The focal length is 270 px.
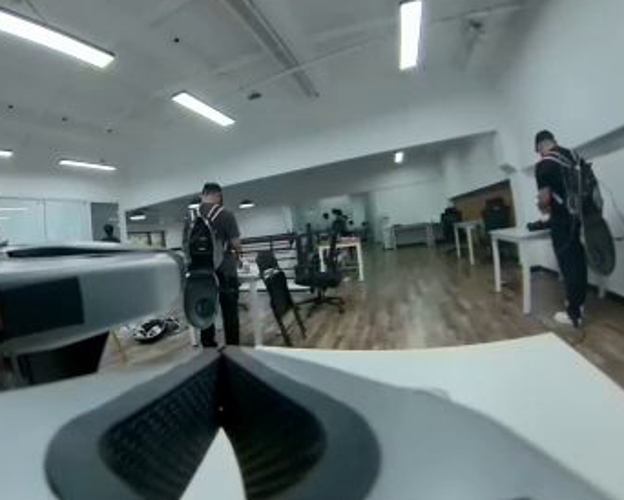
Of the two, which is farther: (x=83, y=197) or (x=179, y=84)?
(x=83, y=197)

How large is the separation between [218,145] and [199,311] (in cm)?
385.1

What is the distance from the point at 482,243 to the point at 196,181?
5.412 m

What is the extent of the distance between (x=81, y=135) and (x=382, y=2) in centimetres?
564.0

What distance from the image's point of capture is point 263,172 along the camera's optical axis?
4.719 metres

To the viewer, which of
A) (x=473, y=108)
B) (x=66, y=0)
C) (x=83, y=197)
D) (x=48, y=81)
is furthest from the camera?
(x=83, y=197)

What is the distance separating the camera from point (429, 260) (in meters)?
5.897

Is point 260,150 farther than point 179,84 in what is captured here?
Yes

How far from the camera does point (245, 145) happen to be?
471.5 cm

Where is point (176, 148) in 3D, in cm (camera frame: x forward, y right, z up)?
(501.3, -276.6, 212.0)

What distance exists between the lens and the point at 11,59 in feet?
5.136

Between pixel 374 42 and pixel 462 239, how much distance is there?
14.090 ft

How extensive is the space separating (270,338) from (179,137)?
4.528 metres

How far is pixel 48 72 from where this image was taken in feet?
6.843

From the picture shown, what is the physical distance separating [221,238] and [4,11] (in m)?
2.423

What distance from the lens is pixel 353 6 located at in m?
2.460

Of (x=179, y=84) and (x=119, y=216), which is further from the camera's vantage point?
(x=119, y=216)

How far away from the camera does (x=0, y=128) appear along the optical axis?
2.616 metres

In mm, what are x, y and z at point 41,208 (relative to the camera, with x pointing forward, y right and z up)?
(3694, -5246, 680)

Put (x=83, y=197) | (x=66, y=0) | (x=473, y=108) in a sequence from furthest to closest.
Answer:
(x=83, y=197), (x=473, y=108), (x=66, y=0)

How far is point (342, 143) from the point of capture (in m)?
4.369

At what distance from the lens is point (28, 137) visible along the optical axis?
320.2 cm

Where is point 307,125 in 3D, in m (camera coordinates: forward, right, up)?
(4.446, -0.001, 2.091)
